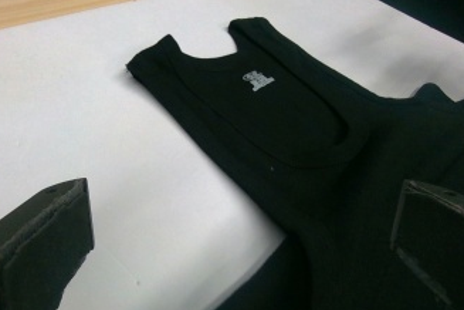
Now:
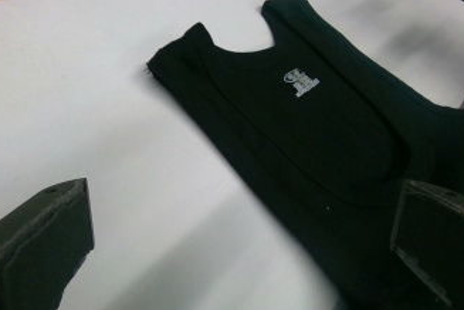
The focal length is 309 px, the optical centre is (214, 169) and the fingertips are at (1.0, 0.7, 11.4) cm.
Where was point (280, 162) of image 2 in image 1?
[234, 136]
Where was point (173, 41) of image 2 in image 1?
[147, 48]
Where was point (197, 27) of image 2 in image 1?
[167, 38]
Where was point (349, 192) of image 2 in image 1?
[292, 158]
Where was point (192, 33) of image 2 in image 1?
[163, 42]
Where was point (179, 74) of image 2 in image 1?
[151, 72]
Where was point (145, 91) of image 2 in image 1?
[125, 87]
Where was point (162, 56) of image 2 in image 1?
[138, 59]
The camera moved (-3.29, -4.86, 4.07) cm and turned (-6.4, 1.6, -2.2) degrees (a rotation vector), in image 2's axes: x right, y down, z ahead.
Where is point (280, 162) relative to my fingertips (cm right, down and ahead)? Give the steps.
Match in image 1: (234, 136)
Lens distortion: small
With the camera's turn undone = (234, 136) rotated by (6.4, -1.6, 2.2) degrees = (228, 101)
Shift in y = 101 - 162 = -61 px
Pixels from centre = 101 - 169 = -68 px
Depth = (focal length × move down - pixels from centre × move ahead) / shift = (309 × (-4.86) - (-68) × 4.07) / (-61) = (-1501.74 - (-276.76)) / (-61) = -1224.98 / (-61) = 20.1 cm
Right of the camera = (x - centre x) × depth / focal length = (280 - 214) × 20.1 / 309 = 4.3 cm
Down from the camera = (y - centre y) × depth / focal length = (162 - 169) × 20.1 / 309 = -0.5 cm
From the fingertips = (right, down, depth) - fingertips = (4.3, -0.5, 20.1) - (1.0, 0.7, 11.4) = (3.3, -1.2, 8.7) cm
If I closed now, would that point be between the fingertips? no
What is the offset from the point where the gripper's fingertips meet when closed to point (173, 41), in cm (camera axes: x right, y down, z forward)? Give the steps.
Match in image 1: (147, 48)
Lens distortion: small
With the camera's turn undone = (147, 48) rotated by (6.4, -1.6, 2.2) degrees = (140, 2)
Shift in y = 2 - 41 = -39 px
Pixels from centre = 2 - 169 = -167 px
Depth = (focal length × move down - pixels from centre × move ahead) / shift = (309 × (-4.86) - (-167) × 4.07) / (-39) = (-1501.74 - (-679.69)) / (-39) = -822.05 / (-39) = 21.1 cm
Right of the camera = (x - centre x) × depth / focal length = (173 - 214) × 21.1 / 309 = -2.8 cm
Down from the camera = (y - centre y) × depth / focal length = (41 - 169) × 21.1 / 309 = -8.7 cm
From the fingertips = (right, down, depth) - fingertips = (-2.8, -8.7, 21.1) - (1.0, 0.7, 11.4) = (-3.8, -9.4, 9.7) cm
If I closed now, would that point be between the fingertips? no
